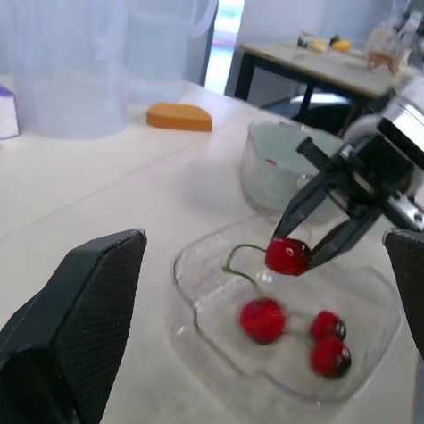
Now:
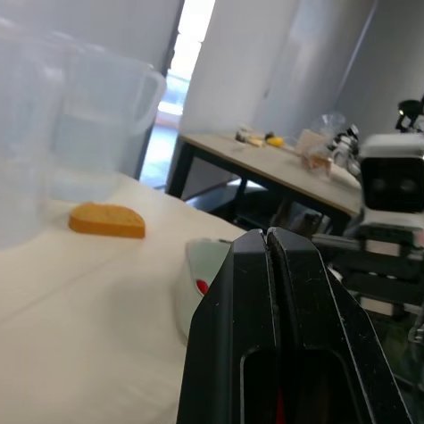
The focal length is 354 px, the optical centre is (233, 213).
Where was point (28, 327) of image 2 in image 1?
[126, 190]
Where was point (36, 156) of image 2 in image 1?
[115, 52]
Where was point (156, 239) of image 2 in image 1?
[222, 132]
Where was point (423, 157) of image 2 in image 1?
out of view
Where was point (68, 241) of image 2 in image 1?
[147, 134]
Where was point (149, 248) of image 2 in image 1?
[216, 139]
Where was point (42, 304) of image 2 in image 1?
[134, 176]
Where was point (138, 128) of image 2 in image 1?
[198, 30]
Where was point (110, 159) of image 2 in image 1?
[176, 61]
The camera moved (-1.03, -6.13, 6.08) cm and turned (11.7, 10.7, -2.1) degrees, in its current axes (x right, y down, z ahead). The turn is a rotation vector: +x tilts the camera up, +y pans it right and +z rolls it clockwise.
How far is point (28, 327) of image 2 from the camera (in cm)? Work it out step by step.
In image 1: (126, 190)
Lens distortion: small
Without the rotation = (126, 190) rotated by (-11.7, -10.7, 2.1) degrees = (47, 258)
Parallax in y = 258 - 327 = -69 px
Pixels from centre = 258 - 213 = 45 px
Depth = (focal length · move down - pixels from centre · move ahead) / parallax = (354 · (-6.13) - 45 · 6.08) / (-69) = (-2170.02 - 273.6) / (-69) = -2443.62 / (-69) = 35.4 cm
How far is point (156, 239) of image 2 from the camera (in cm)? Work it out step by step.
In image 1: (222, 132)
Lens distortion: small
Without the rotation = (222, 132) rotated by (-11.7, -10.7, 2.1) degrees = (157, 203)
Parallax in y = 203 - 239 = -36 px
Pixels from centre = 203 - 213 = -10 px
Depth = (focal length · move down - pixels from centre · move ahead) / parallax = (354 · (-6.13) - (-10) · 6.08) / (-36) = (-2170.02 - (-60.8)) / (-36) = -2109.22 / (-36) = 58.6 cm
